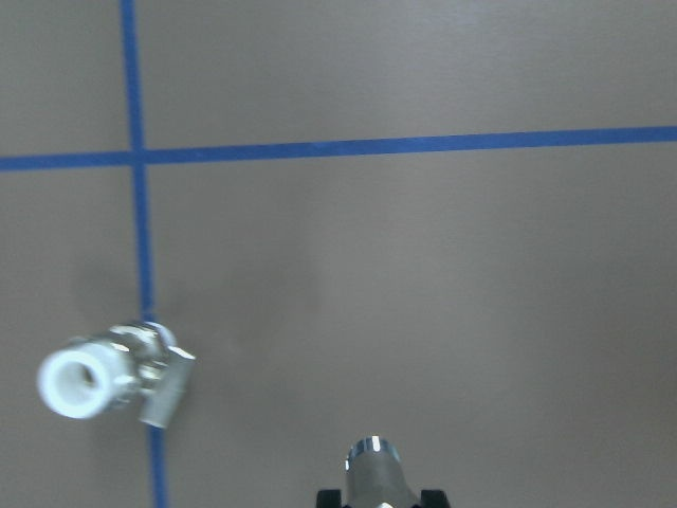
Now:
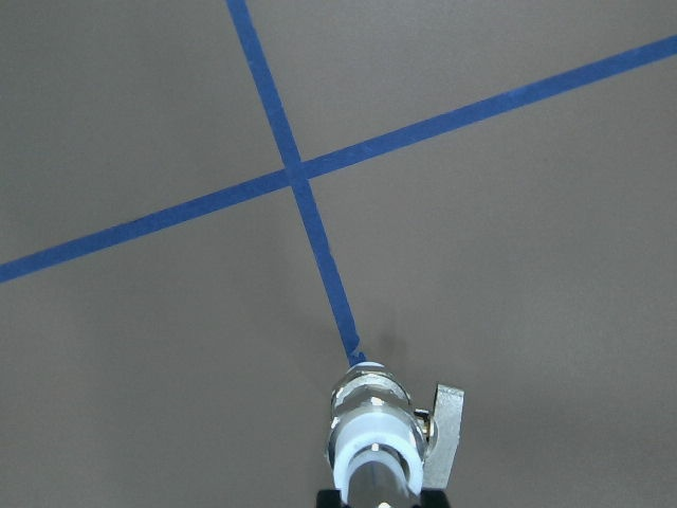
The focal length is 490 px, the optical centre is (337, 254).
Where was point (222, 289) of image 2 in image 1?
[56, 232]
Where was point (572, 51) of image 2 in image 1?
[374, 126]
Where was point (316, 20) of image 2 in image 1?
[188, 45]
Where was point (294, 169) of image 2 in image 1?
[136, 153]
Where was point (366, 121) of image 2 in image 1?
[204, 133]
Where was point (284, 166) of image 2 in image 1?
[128, 148]
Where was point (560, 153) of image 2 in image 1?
[343, 202]
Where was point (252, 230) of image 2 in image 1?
[92, 192]
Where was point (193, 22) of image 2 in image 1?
[94, 19]
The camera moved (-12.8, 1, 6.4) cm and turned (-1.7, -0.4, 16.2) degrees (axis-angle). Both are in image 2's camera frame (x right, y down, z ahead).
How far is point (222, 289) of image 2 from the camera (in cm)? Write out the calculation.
Same point in image 1: (56, 232)
Lens distortion: small
Corrected for the turn = (56, 232) rotated by (1.7, 0.4, -16.2) degrees = (64, 296)
Parallax in x = 64 - 222 = -158 px
Pixels from centre = 64 - 337 = -273 px
Depth = (focal length * move right - pixels from centre * move ahead) / parallax = (490 * (-12.8) - (-273) * 6.4) / (-158) = (-6272 - (-1747.2)) / (-158) = -4524.8 / (-158) = 28.6 cm
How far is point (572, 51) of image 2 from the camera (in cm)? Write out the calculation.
Same point in image 1: (374, 126)
Lens distortion: small
Corrected for the turn = (374, 126) rotated by (1.7, 0.4, -16.2) degrees = (338, 105)
Parallax in x = 338 - 572 = -234 px
Pixels from centre = 338 - 337 = 1 px
Depth = (focal length * move right - pixels from centre * move ahead) / parallax = (490 * (-12.8) - 1 * 6.4) / (-234) = (-6272 - 6.4) / (-234) = -6278.4 / (-234) = 26.8 cm
